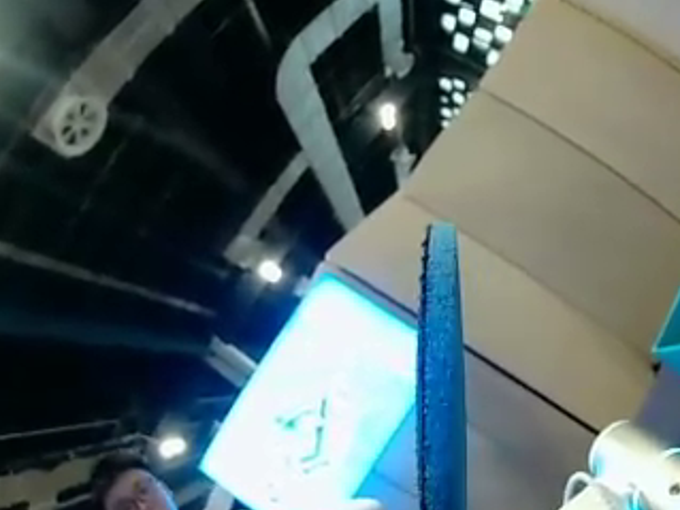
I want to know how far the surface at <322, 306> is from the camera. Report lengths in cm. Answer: It's 193.6 cm away.
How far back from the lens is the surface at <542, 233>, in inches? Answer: I'd say 88.9 in.
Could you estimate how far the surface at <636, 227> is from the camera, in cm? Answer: It's roughly 213.2 cm from the lens.
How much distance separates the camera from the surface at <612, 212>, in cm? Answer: It's 218.0 cm away.
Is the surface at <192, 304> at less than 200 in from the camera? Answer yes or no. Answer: no
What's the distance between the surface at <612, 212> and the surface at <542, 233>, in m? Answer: Just about 0.445 m.
